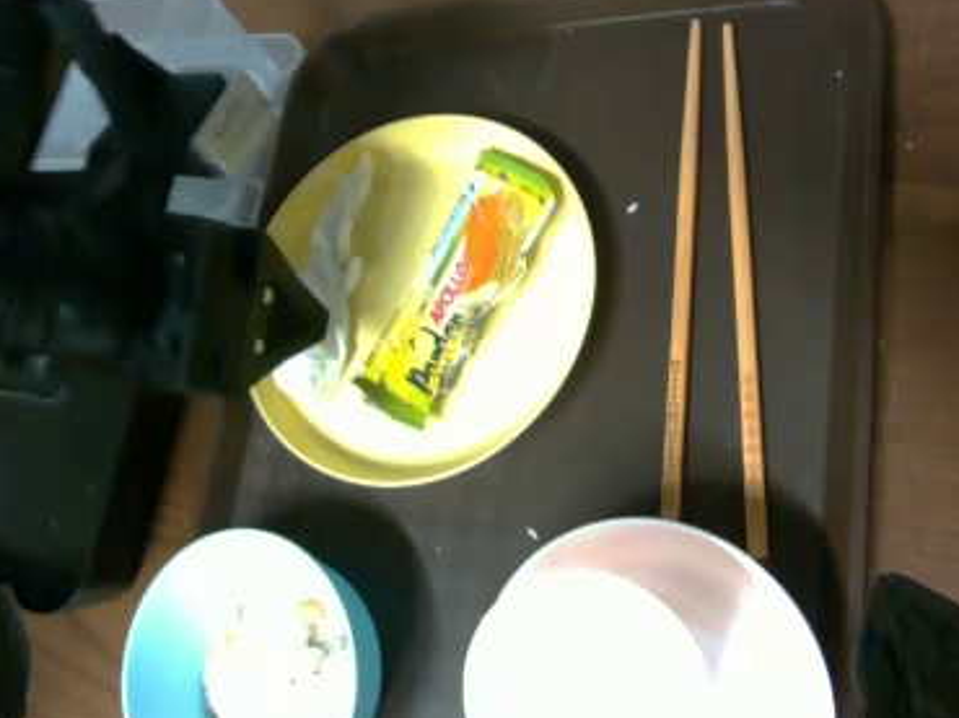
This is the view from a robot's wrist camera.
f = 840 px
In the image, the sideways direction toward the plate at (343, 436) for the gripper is left.
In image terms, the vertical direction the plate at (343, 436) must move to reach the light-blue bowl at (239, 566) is down.
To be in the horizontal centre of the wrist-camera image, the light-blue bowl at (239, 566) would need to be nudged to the right.
